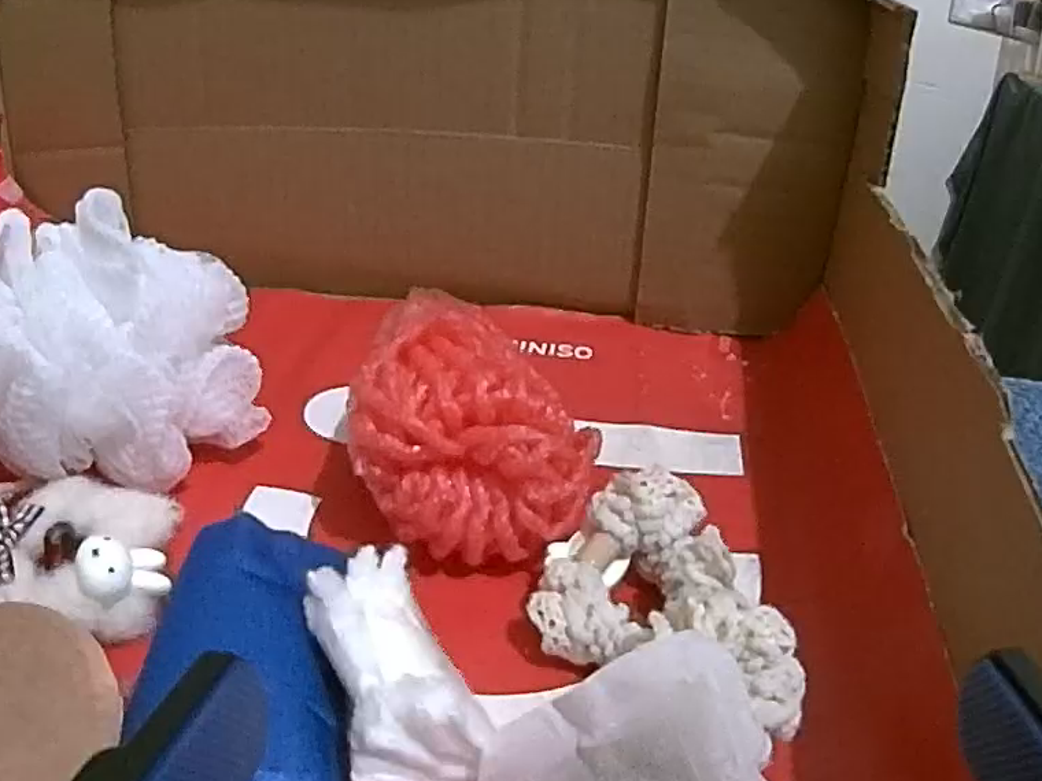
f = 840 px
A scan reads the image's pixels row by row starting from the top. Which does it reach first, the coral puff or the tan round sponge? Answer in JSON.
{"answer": "the coral puff"}
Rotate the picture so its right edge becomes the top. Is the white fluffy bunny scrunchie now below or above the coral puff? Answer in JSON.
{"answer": "below"}
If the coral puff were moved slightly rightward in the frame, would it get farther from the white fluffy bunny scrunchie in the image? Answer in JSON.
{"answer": "yes"}
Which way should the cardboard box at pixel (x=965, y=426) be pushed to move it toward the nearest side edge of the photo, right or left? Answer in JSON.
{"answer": "right"}
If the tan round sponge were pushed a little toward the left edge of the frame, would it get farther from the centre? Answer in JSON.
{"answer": "yes"}
